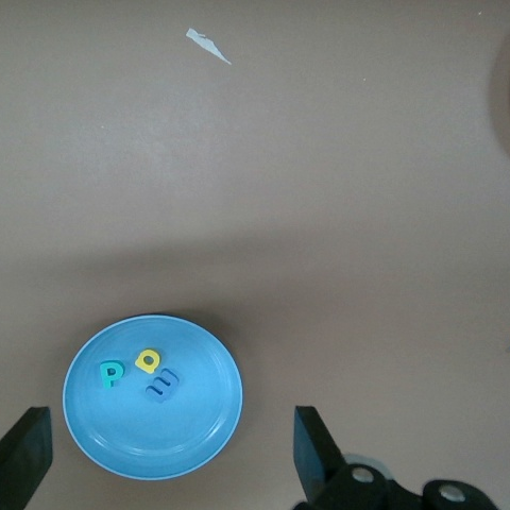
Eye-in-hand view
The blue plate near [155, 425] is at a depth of 48 cm.
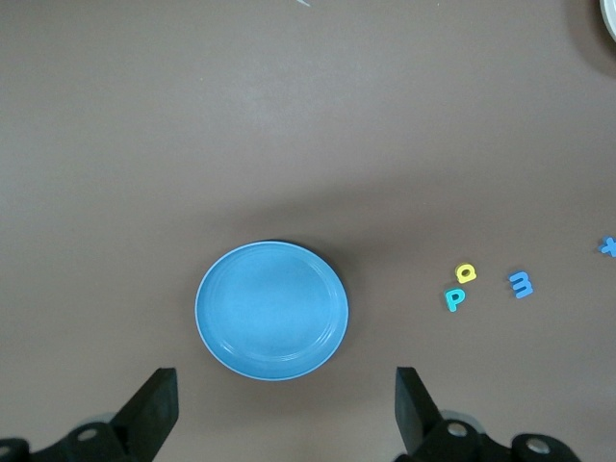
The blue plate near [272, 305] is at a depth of 50 cm.
